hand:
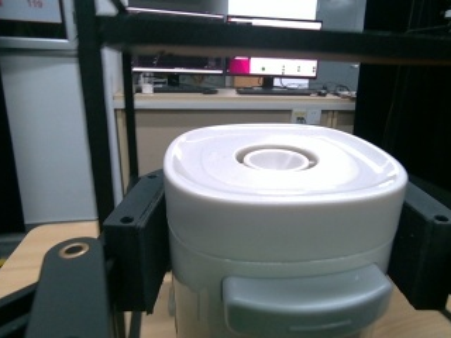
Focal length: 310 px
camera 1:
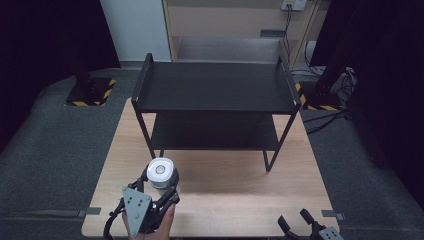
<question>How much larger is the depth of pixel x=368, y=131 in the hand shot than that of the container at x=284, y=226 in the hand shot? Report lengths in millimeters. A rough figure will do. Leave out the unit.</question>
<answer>1456</answer>
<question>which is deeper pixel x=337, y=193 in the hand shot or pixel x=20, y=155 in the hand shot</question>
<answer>pixel x=20, y=155 in the hand shot</answer>
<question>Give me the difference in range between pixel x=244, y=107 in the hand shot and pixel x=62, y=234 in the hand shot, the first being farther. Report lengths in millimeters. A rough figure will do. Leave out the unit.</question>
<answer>1029</answer>
